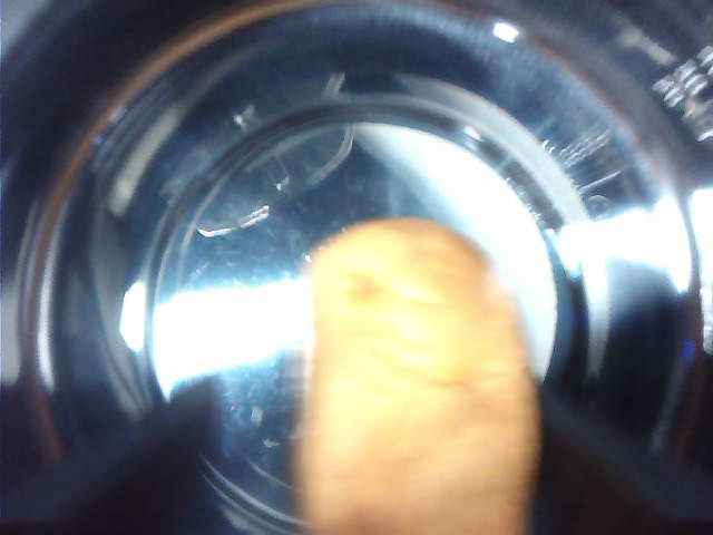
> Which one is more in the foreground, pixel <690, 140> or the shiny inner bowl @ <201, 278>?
The nearer one is pixel <690, 140>.
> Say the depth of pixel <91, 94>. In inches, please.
Roughly 4.6 in.
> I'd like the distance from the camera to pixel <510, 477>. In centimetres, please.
Around 9.2 cm.
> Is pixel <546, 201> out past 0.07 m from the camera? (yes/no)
yes
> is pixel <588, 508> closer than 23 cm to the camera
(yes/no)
yes
